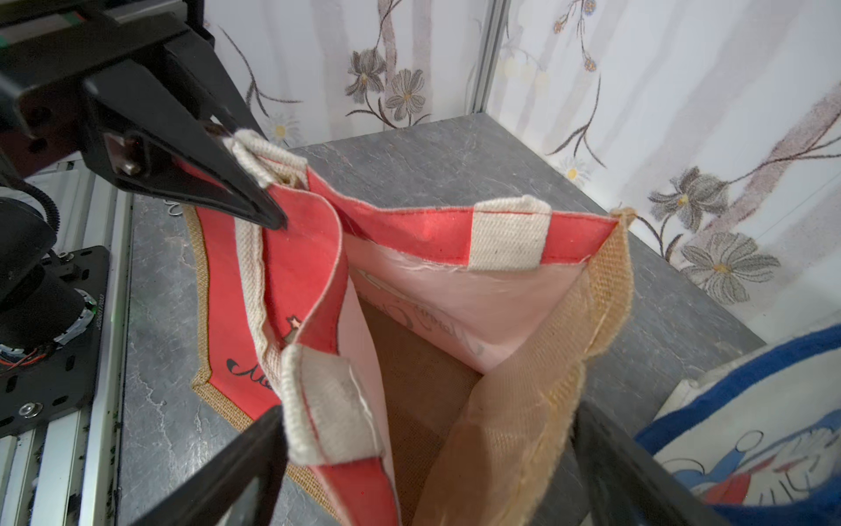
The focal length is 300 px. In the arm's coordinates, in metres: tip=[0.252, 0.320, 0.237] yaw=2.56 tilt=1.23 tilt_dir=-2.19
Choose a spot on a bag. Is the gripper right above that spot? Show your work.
Bag: pixel (427, 382)
Where the gripper would land: (403, 509)
Offset right in the image ≈ 0.021 m
Offset up in the image ≈ 0.100 m
Image right, in the arm's axes = (cos(yaw), sin(yaw)) = (cos(2.56), sin(2.56)) = (-0.836, 0.549)
Image up, in the arm's axes = (-sin(yaw), cos(yaw)) = (-0.549, -0.836)
Move = offset right · image right + offset up · image up = 0.021 · (-0.836, 0.549) + 0.100 · (-0.549, -0.836) = (-0.072, -0.072) m
Goal = tip + move = (0.252, 0.320) + (-0.072, -0.072) = (0.180, 0.248) m
Length of the move = √((-0.072)² + (-0.072)²) = 0.102 m
Lined up (within 0.02 m)? 0.102 ≥ 0.02, so no
